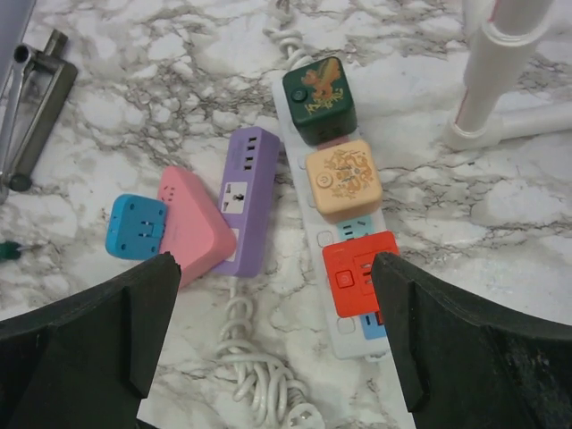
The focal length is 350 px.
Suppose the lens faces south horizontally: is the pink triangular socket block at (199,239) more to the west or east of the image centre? east
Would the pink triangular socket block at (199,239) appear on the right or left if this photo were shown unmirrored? left
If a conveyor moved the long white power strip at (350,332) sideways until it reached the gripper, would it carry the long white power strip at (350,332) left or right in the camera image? left
